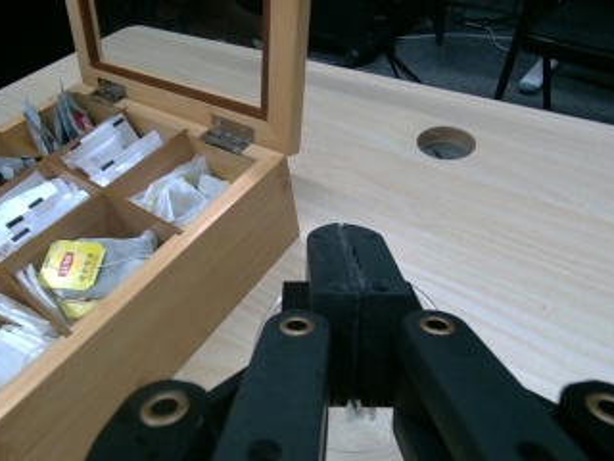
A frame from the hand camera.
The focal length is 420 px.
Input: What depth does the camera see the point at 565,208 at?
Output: 30.3 cm.
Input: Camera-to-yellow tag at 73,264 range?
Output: 22.9 cm.
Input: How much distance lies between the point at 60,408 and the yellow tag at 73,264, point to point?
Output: 7.8 cm.
